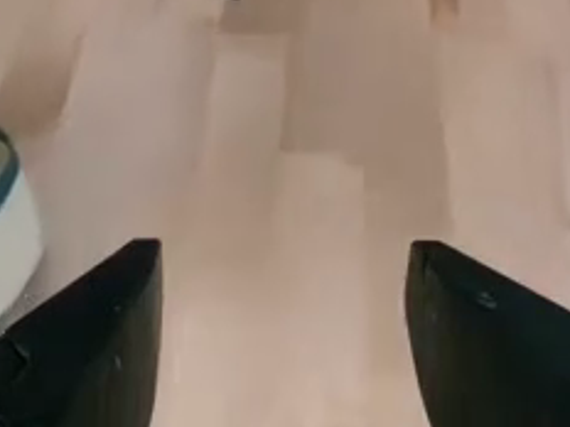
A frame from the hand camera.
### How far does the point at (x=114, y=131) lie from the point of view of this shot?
about 48.8 cm

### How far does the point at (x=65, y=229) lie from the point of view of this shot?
about 44.8 cm

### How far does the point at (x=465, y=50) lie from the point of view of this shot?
about 52.2 cm

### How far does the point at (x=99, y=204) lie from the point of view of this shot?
about 45.7 cm

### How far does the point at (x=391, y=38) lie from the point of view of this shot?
about 52.9 cm

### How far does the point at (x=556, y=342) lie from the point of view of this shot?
about 7.9 cm

